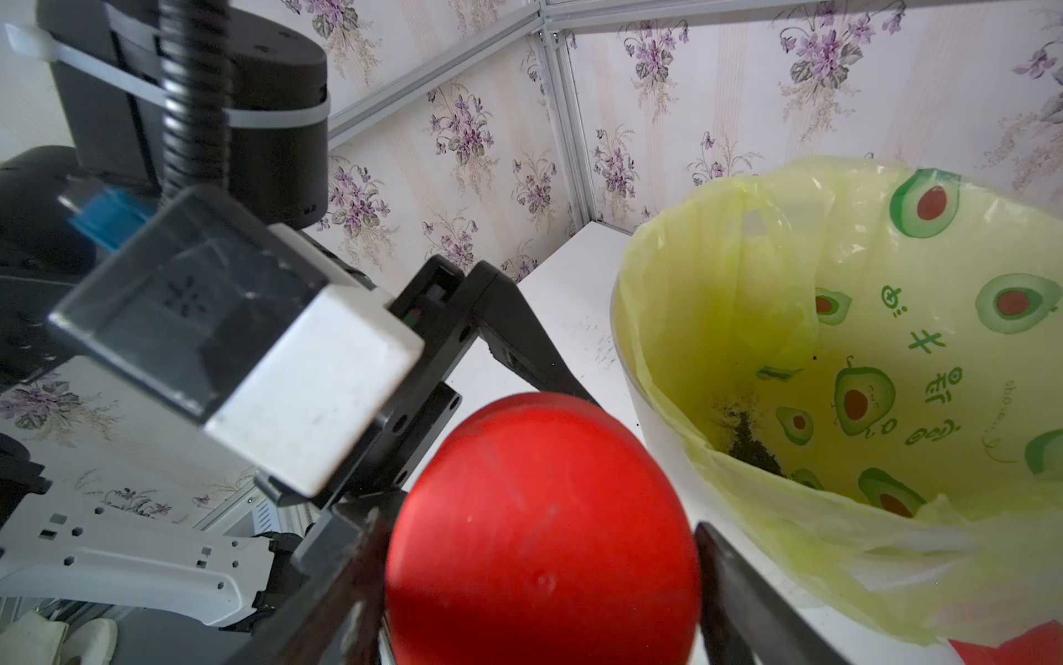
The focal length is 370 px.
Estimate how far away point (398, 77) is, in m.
0.56
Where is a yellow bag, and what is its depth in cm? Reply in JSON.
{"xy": [862, 260], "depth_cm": 30.2}
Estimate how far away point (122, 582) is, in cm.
29.9
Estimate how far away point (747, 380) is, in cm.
43.8
